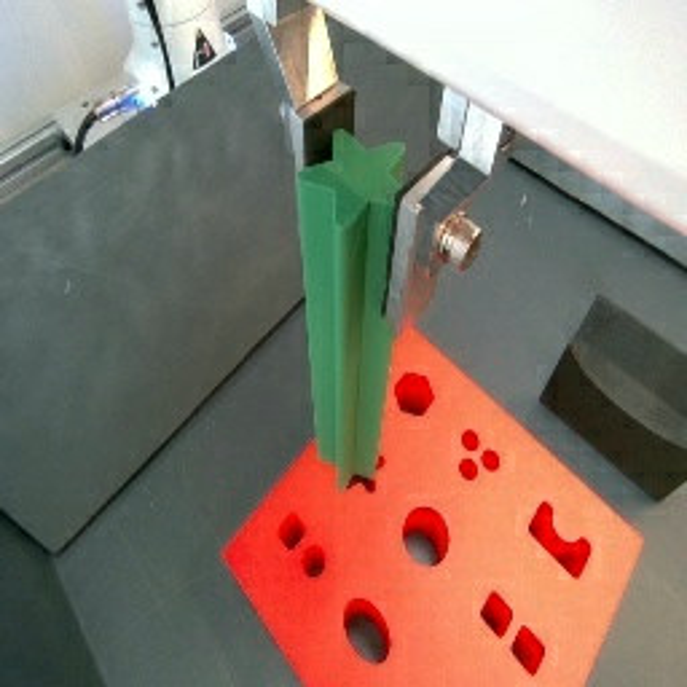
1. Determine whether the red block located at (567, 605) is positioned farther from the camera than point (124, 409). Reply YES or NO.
NO
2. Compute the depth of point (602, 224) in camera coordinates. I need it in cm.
Point (602, 224) appears at a camera distance of 53.5 cm.
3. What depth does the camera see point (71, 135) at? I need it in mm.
The range from the camera to point (71, 135) is 642 mm.
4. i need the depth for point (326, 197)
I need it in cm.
In this image, the depth of point (326, 197) is roughly 13.1 cm.
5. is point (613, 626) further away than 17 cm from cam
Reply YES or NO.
YES
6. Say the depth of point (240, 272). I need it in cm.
The range from the camera to point (240, 272) is 45.6 cm.
